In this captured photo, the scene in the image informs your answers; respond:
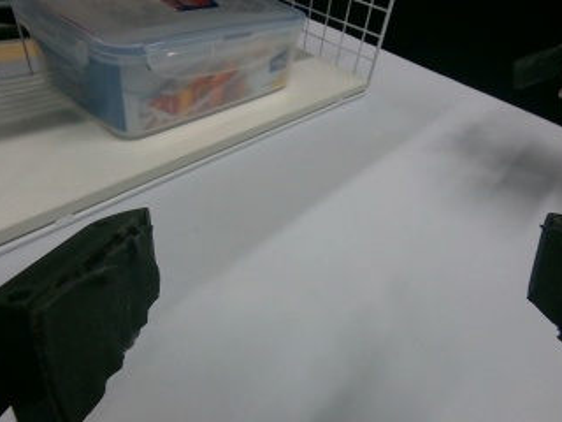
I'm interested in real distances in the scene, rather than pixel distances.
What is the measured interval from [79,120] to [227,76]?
0.111m

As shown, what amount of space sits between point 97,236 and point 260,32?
26.5 centimetres

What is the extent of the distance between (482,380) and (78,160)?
0.873 feet

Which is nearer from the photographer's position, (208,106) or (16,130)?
(16,130)

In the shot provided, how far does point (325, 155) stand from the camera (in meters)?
0.323

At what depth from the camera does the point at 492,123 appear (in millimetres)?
430

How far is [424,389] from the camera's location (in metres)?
0.179

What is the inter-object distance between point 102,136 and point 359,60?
0.370m

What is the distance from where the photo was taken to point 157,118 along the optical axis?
27.7cm

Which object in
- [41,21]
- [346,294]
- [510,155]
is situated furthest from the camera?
[510,155]

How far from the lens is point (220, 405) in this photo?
0.163 meters

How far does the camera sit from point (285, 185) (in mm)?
285

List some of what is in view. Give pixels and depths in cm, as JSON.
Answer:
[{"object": "container", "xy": [162, 60], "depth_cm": 24.6}]

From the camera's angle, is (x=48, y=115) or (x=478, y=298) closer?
(x=478, y=298)

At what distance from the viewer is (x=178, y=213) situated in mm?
247

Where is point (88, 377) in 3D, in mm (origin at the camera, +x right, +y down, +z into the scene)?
(-32, 28, 66)

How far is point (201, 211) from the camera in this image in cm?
25.1

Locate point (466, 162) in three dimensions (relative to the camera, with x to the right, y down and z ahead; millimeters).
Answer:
(177, -46, 352)
